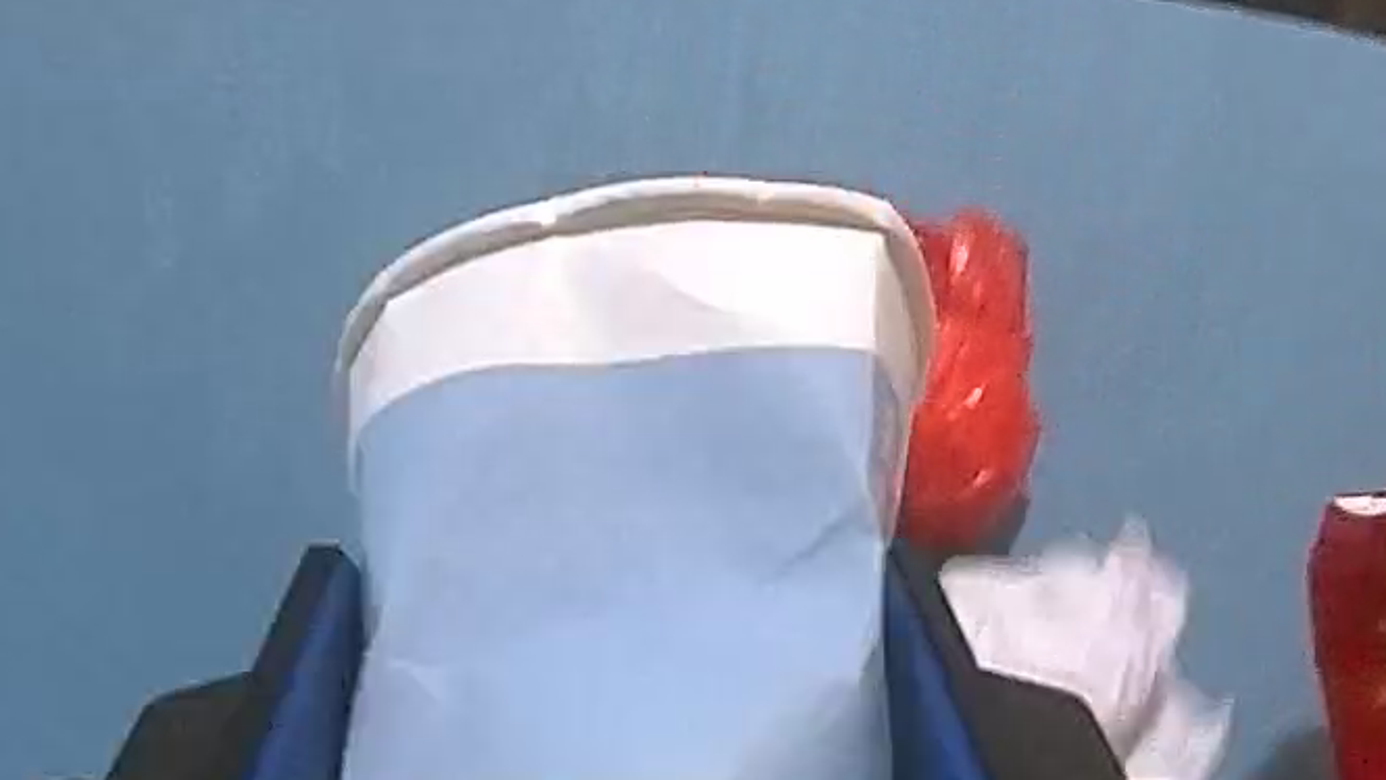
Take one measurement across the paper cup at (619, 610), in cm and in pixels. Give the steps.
Real size ~ 4.5 cm
Opposite edges: (370, 609), (881, 612)
Apparent size = sqrt((881 - 370)**2 + (612 - 609)**2) = 511 px
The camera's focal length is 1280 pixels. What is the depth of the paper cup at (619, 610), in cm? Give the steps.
Distance = focal length * real size / apparent size = 1280 * 4.5 / 511 = 11.3 cm
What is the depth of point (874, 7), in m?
0.45
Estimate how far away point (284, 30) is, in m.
0.43
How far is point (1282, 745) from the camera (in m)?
0.21
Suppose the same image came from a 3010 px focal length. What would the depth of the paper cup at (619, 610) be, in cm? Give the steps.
Distance = focal length * real size / apparent size = 3010 * 4.5 / 511 = 26.5 cm
